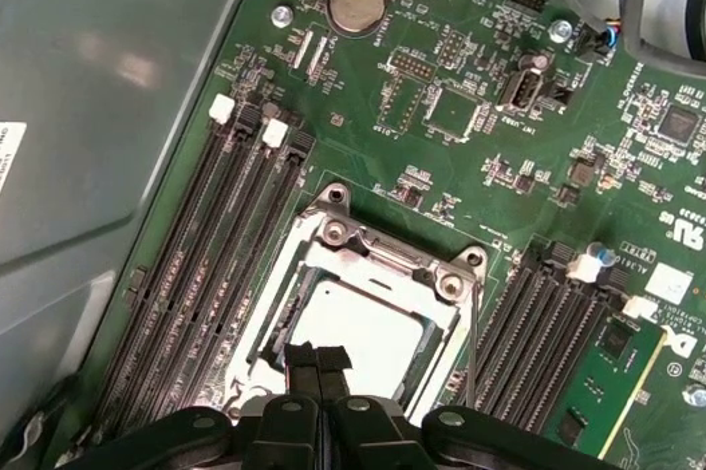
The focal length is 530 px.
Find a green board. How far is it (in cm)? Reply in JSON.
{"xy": [449, 168], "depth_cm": 19.5}
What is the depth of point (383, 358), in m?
0.192
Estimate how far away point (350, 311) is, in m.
0.192
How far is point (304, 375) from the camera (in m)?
0.135
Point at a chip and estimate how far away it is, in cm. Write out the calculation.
Pixel: (678, 126)
Edges: (671, 139), (685, 110)
Span in pixels = √((685 − 671)² + (139 − 110)²) = 32 px
Real span ≈ 1.1 cm
Distance from the camera = focal length × real span ÷ span in pixels = 530 × 1.1 ÷ 32 = 18.2 cm
